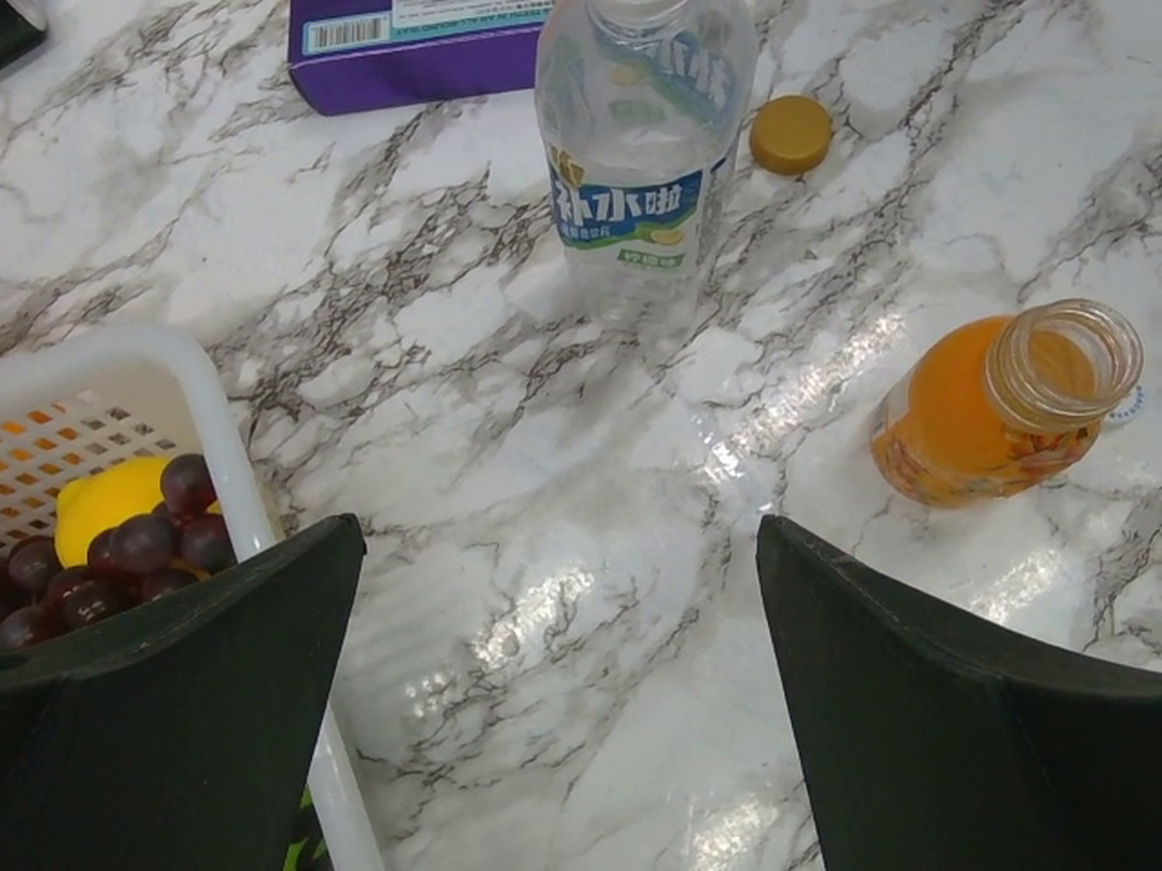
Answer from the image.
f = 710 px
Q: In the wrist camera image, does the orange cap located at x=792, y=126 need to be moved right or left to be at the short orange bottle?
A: right
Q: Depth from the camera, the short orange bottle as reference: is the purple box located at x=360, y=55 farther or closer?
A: farther
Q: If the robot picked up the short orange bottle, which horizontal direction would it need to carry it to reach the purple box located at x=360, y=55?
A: left
